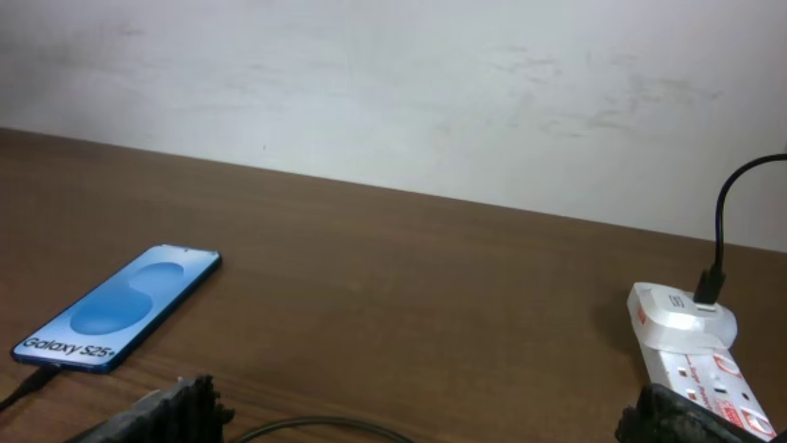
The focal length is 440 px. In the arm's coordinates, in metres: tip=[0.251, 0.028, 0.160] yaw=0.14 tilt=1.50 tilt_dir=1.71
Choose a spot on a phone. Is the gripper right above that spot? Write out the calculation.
Phone: pixel (85, 342)
Where the gripper would land: below the picture
Offset right in the picture ≈ -0.238 m
Offset up in the picture ≈ 0.173 m
Picture right, in the arm's axes = (cos(yaw), sin(yaw)) = (cos(0.14), sin(0.14)) = (0.990, 0.140)
Picture up, in the arm's axes = (-sin(yaw), cos(yaw)) = (-0.140, 0.990)
Move = offset right * picture right + offset up * picture up = -0.238 * (0.990, 0.140) + 0.173 * (-0.140, 0.990) = (-0.260, 0.138) m
Goal = tip + move = (0.251, 0.028) + (-0.260, 0.138) = (-0.009, 0.166) m
Distance to move = sqrt((-0.260)^2 + 0.138^2) = 0.294 m
Lined up (within 0.02 m)? 0.294 >= 0.02, so no
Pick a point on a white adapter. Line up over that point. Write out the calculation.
White adapter: pixel (685, 330)
Where the gripper would land: below the picture
Offset right in the picture ≈ 0.204 m
Offset up in the picture ≈ 0.194 m
Picture right, in the arm's axes = (cos(yaw), sin(yaw)) = (cos(0.14), sin(0.14)) = (0.990, 0.140)
Picture up, in the arm's axes = (-sin(yaw), cos(yaw)) = (-0.140, 0.990)
Move = offset right * picture right + offset up * picture up = 0.204 * (0.990, 0.140) + 0.194 * (-0.140, 0.990) = (0.175, 0.221) m
Goal = tip + move = (0.251, 0.028) + (0.175, 0.221) = (0.426, 0.249) m
Distance to move = sqrt(0.175^2 + 0.221^2) = 0.282 m
Lined up already (within 0.02 m)? 0.282 >= 0.02, so no
